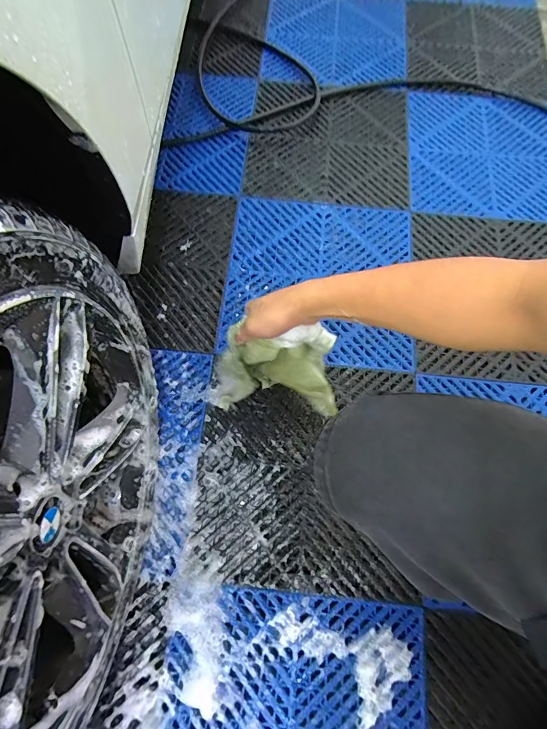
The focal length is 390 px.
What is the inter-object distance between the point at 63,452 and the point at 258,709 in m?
0.494

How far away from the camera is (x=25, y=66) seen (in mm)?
270

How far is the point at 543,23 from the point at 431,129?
624 mm

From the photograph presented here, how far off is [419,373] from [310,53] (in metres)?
0.896

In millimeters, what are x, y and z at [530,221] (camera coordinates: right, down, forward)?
(589, -327, 882)

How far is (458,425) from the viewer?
0.375m

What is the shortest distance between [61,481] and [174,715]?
16.63 inches

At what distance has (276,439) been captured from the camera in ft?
2.326

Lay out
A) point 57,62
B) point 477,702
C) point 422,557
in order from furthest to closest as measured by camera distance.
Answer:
point 477,702, point 422,557, point 57,62

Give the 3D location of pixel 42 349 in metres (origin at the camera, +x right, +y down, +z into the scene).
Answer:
(-0.203, -0.014, 0.339)

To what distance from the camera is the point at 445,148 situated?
0.941 meters

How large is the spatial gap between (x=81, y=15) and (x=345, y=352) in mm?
599

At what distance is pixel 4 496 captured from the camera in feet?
1.058

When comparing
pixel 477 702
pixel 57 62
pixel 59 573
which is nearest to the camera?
pixel 57 62

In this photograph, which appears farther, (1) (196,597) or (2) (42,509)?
(1) (196,597)

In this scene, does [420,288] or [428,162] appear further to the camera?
[428,162]

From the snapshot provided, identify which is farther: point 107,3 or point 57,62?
point 107,3

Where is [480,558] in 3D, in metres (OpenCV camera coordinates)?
(0.186, 0.175, 0.346)

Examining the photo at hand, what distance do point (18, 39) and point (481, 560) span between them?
1.779 feet

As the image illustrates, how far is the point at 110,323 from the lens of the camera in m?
0.469

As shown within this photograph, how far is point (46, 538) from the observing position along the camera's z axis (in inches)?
15.27

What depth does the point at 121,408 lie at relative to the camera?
0.522 meters

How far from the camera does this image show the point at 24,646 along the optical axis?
13.69 inches
